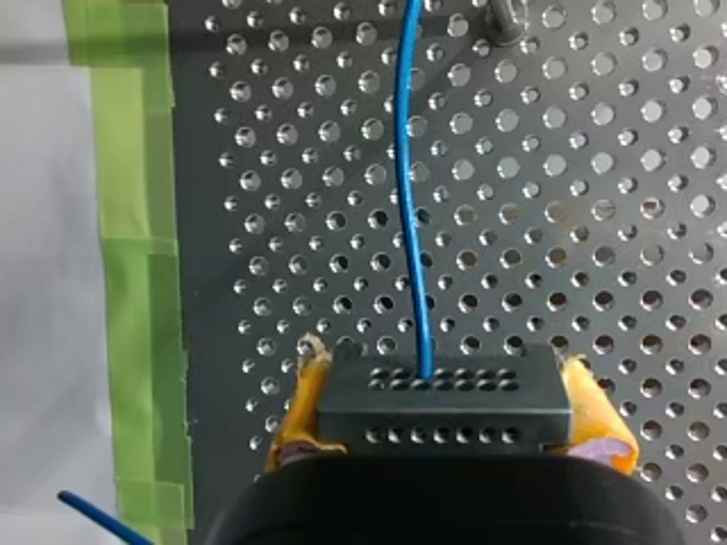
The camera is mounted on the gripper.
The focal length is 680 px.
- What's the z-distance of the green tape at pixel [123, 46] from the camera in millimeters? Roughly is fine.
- 315 mm.
